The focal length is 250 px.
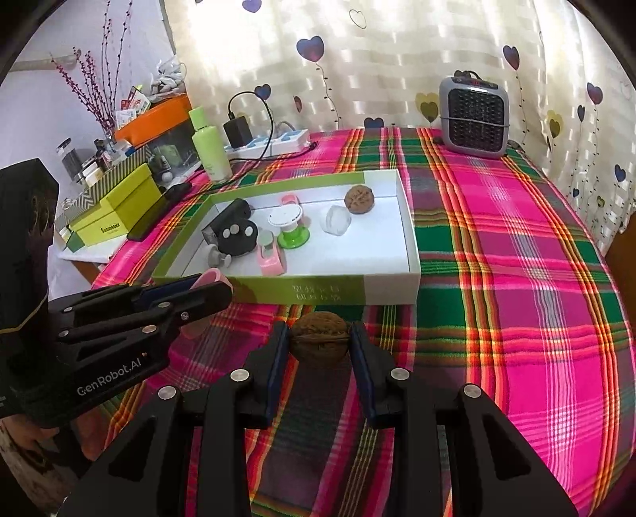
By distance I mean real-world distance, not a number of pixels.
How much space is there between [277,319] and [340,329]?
8.8 cm

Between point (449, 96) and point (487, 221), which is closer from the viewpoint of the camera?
point (487, 221)

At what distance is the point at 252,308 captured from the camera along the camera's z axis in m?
0.198

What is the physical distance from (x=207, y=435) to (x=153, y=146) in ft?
2.290

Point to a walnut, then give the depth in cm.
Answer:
(319, 341), 10.6 cm

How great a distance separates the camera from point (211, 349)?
17.9 cm

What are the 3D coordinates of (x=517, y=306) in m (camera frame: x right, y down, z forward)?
(0.156, 0.031, 0.140)

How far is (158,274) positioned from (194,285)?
3.85 inches

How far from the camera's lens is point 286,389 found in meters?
0.146

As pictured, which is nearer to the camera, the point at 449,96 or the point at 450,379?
the point at 450,379

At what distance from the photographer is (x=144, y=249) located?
1.059 ft

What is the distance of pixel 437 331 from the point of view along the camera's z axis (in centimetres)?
14.9

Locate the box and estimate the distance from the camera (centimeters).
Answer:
(330, 292), 16.9 centimeters

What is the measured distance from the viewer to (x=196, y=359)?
6.84 inches

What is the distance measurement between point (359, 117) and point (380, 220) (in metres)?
0.378

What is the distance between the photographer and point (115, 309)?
11.7 cm

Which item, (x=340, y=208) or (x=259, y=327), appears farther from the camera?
(x=340, y=208)

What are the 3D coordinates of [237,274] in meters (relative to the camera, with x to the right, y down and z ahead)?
(-0.076, 0.007, 0.230)

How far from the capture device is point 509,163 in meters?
0.285
